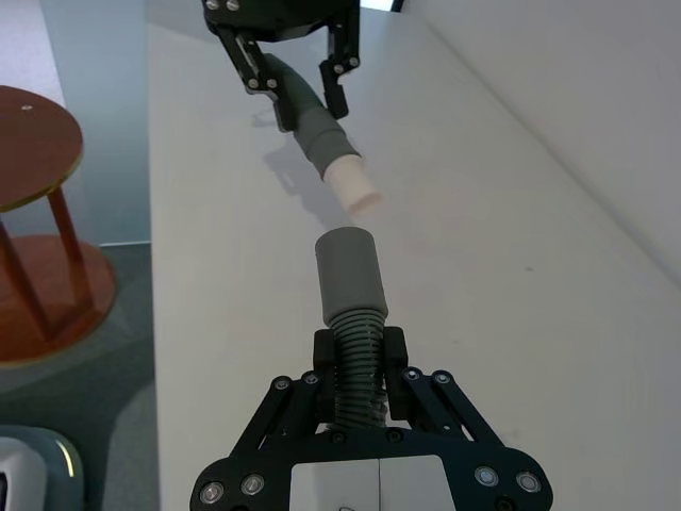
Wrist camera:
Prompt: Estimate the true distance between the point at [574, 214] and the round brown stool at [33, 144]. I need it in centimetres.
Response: It comes to 87.7 centimetres.

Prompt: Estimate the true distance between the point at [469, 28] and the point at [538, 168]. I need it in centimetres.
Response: It comes to 33.0 centimetres.

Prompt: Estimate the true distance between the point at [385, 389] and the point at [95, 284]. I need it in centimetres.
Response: It comes to 109.4 centimetres.

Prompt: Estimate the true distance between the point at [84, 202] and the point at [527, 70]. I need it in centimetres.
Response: It comes to 110.4 centimetres.

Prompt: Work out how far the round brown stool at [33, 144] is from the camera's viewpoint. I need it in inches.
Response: 29.5 inches or so.

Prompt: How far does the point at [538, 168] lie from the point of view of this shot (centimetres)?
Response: 49.3 centimetres or so.

